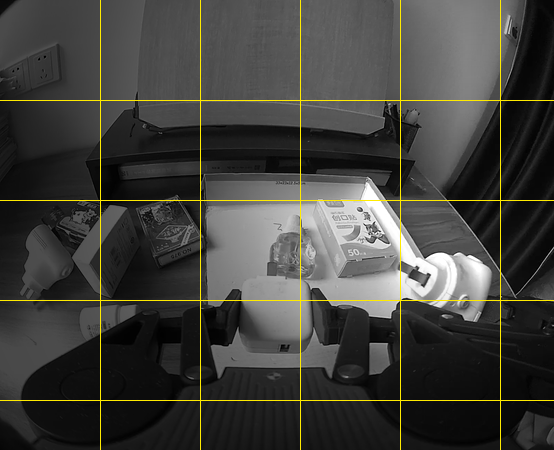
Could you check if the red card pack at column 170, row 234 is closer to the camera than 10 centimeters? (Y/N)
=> N
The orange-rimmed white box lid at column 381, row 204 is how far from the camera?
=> Approx. 31.9 centimeters
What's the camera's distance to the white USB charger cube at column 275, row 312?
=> Approx. 13.0 centimeters
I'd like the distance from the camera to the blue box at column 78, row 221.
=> Approx. 24.0 centimeters
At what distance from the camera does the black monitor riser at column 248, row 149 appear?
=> Approx. 30.8 centimeters
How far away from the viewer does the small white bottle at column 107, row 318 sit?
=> Approx. 17.5 centimeters
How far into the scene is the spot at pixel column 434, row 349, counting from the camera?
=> Approx. 6.2 centimeters
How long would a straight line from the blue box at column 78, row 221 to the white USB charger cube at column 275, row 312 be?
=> Approx. 26.4 centimeters
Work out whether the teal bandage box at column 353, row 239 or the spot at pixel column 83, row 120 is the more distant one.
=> The spot at pixel column 83, row 120
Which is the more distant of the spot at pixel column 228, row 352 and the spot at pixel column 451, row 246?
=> The spot at pixel column 451, row 246
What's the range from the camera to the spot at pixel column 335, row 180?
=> Approx. 34.0 centimeters
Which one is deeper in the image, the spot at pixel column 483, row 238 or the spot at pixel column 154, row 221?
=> The spot at pixel column 483, row 238
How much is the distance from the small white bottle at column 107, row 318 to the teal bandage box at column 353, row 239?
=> Approx. 25.7 centimeters
